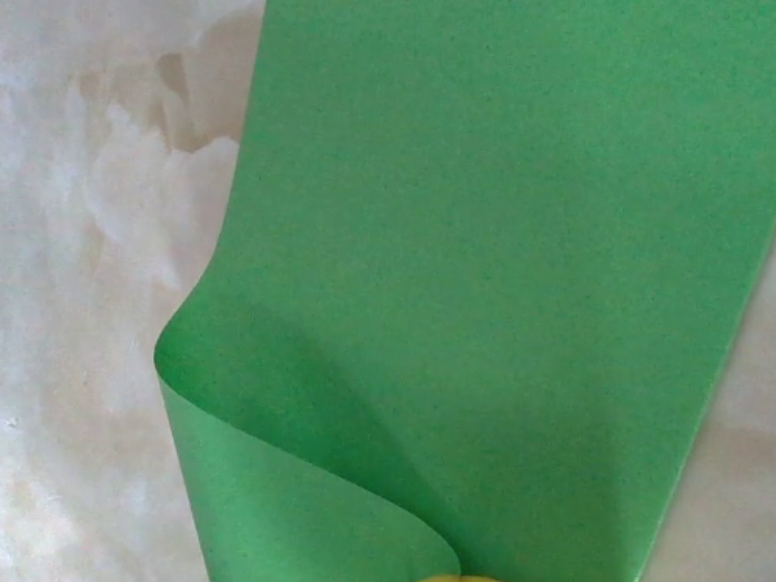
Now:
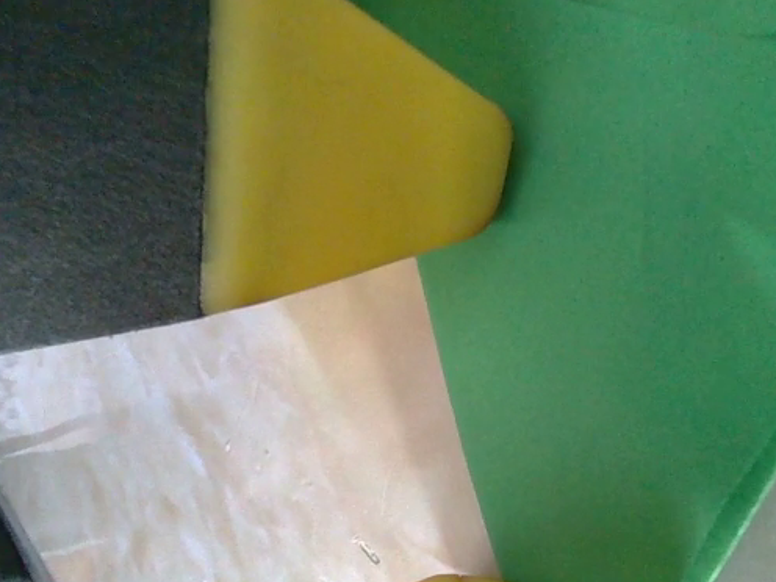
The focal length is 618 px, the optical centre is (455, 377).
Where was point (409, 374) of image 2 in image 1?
out of view
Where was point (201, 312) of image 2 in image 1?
moved
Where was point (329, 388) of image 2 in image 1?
out of view
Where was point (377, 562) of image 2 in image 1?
out of view
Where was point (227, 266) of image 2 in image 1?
out of view
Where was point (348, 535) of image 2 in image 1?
out of view
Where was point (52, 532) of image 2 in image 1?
out of view
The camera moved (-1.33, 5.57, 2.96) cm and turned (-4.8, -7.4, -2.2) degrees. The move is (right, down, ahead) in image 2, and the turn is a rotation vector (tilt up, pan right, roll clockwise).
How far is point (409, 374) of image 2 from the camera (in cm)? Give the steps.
Match in image 1: out of view, so can't triangulate
Estimated depth ≈ 10.1 cm
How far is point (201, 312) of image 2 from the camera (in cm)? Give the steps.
Match in image 1: it moved, so can't triangulate
Estimated depth ≈ 6.3 cm
